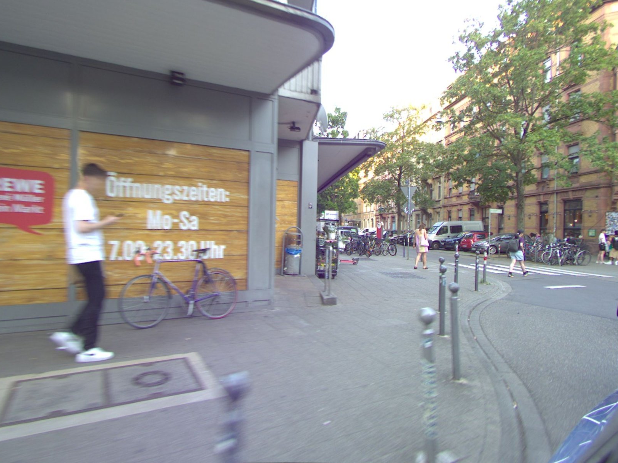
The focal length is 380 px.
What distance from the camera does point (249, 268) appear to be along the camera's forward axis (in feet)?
19.7

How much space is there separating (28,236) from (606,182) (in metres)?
30.4

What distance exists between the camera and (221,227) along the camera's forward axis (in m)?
5.80

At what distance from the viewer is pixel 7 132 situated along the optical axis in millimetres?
4390

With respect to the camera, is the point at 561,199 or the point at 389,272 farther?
the point at 561,199

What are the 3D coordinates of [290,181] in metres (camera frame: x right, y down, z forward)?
(-0.49, -1.24, 9.74)

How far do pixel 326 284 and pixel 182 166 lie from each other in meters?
4.12

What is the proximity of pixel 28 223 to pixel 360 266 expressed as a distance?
1062 cm

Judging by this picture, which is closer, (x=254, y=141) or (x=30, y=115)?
(x=30, y=115)

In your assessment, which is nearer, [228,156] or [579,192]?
[228,156]

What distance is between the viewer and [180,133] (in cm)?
542

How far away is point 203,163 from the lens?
5.63 m

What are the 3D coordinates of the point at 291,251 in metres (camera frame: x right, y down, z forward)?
(-0.45, 0.47, 9.34)

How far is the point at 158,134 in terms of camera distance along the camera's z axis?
5261 millimetres

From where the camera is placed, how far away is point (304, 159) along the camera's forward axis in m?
9.74

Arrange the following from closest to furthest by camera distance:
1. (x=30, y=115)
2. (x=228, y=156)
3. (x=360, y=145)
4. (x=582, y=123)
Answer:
1. (x=30, y=115)
2. (x=228, y=156)
3. (x=360, y=145)
4. (x=582, y=123)

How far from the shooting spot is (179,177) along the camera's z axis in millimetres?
5478

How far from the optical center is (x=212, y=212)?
573 cm

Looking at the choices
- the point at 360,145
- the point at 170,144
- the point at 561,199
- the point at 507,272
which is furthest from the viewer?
the point at 561,199

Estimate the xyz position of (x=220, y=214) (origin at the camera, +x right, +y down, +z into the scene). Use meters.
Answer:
(-1.36, -0.25, 5.80)

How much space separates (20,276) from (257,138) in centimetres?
366

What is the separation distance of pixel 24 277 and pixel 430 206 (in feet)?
163

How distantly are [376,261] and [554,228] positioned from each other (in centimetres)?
2038
